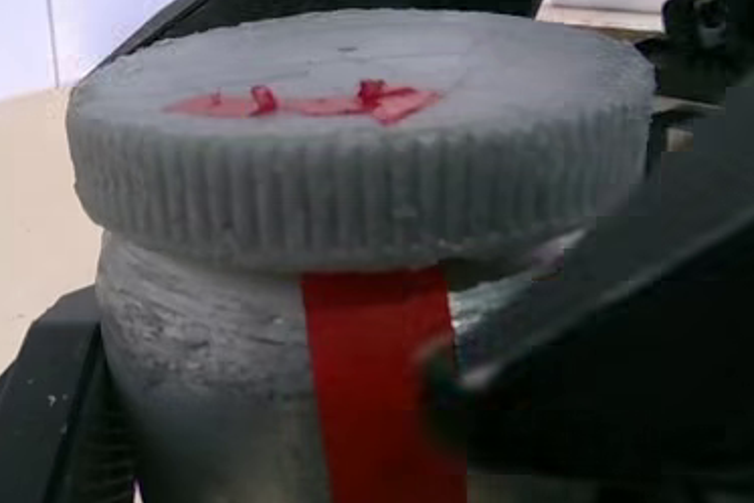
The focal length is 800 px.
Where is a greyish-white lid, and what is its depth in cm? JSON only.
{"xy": [522, 146], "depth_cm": 5.6}
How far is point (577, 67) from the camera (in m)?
0.066
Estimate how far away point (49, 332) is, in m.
0.075
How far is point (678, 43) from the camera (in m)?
0.120
